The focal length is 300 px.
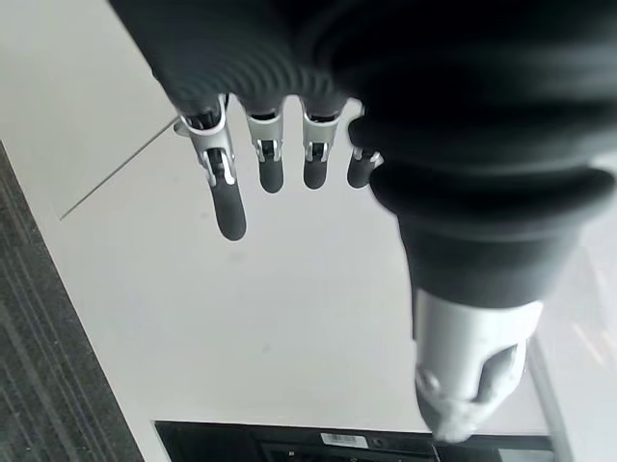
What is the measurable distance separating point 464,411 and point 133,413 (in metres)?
0.739

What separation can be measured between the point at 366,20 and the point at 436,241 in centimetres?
4.1

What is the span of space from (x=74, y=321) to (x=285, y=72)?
28.61 inches

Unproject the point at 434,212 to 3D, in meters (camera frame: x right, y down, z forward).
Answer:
(0.023, -0.007, 0.057)

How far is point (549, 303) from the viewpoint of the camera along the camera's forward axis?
0.213 metres

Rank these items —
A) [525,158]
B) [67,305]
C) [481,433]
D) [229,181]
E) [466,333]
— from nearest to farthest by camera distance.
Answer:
[525,158], [466,333], [229,181], [481,433], [67,305]

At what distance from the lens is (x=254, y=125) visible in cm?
14.0

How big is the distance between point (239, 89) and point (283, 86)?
1.2 centimetres

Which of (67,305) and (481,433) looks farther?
(67,305)

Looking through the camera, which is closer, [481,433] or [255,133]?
[255,133]

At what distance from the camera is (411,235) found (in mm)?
66

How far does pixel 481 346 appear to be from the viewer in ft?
0.227

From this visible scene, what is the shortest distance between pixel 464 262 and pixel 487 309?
1.3cm

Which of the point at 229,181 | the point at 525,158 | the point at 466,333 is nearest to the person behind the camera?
the point at 525,158

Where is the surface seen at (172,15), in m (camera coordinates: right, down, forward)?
(-0.026, -0.044, 0.056)

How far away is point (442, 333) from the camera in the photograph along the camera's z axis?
0.234 ft

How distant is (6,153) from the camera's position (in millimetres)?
573

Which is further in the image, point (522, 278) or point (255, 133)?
point (255, 133)

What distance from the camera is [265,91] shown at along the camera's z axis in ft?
0.243

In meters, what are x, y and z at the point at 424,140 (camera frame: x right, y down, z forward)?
(0.020, -0.019, 0.053)

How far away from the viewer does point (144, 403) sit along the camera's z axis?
1.907 feet

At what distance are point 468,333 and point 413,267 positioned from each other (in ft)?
0.063

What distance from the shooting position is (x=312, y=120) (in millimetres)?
131
